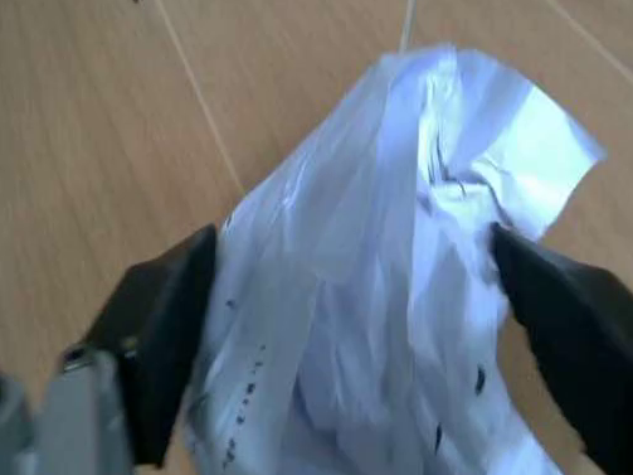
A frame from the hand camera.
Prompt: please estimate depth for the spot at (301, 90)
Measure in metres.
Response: 0.201

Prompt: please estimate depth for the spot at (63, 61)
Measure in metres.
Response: 0.240

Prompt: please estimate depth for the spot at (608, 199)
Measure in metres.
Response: 0.157

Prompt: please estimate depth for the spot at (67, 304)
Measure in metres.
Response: 0.185

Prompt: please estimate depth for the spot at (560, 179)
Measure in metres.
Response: 0.132

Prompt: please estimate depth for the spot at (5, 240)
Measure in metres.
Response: 0.204

